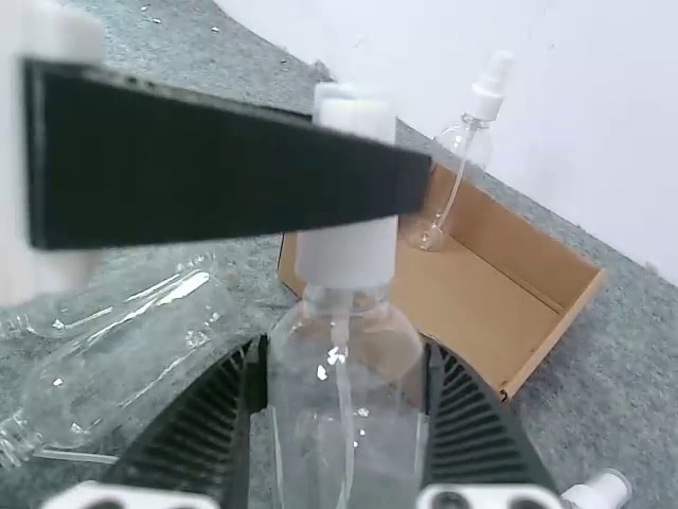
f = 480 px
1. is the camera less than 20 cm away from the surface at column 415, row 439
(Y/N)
Y.
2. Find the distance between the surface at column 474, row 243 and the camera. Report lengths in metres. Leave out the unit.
0.387
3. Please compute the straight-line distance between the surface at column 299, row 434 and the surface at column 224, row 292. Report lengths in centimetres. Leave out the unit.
19.4
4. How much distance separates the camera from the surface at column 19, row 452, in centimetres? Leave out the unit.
21.0
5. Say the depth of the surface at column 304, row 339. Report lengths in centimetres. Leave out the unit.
11.7
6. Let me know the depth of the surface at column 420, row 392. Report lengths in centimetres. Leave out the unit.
12.2
